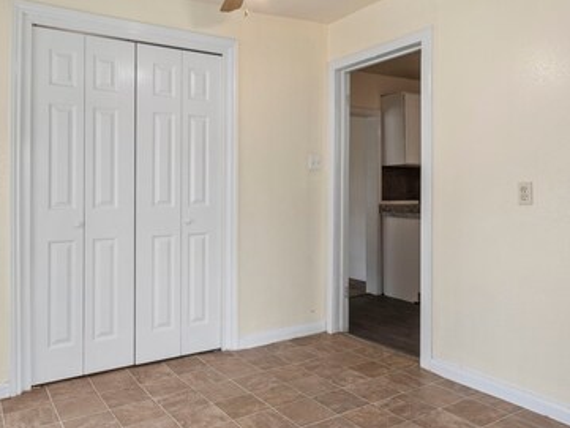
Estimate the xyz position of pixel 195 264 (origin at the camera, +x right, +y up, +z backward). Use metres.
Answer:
(-0.64, -0.36, -3.36)

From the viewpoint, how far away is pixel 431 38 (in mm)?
3037

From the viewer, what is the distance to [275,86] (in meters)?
3.64

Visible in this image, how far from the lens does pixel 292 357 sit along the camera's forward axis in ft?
11.0

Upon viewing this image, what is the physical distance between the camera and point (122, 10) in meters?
2.97

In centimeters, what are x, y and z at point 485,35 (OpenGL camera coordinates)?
(113, 101, -274)

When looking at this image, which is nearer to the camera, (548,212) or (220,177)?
(548,212)

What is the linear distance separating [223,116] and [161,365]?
177 centimetres

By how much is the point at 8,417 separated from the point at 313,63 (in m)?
3.12

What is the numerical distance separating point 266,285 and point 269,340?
419mm

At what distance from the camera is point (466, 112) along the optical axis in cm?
286

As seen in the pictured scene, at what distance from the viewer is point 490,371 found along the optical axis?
2796 mm

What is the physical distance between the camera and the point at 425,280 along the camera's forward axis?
10.2 ft

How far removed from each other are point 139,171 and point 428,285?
6.59 ft

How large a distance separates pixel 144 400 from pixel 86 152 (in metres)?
1.50

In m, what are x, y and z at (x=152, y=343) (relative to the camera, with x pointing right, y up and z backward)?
(-0.90, -0.87, -3.20)

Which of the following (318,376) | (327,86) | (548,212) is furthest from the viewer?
(327,86)

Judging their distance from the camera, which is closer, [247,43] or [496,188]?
[496,188]

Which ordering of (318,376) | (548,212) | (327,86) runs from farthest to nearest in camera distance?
1. (327,86)
2. (318,376)
3. (548,212)

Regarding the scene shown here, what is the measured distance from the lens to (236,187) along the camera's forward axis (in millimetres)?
3438

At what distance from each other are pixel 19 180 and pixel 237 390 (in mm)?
1731

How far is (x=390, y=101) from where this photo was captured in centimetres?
537
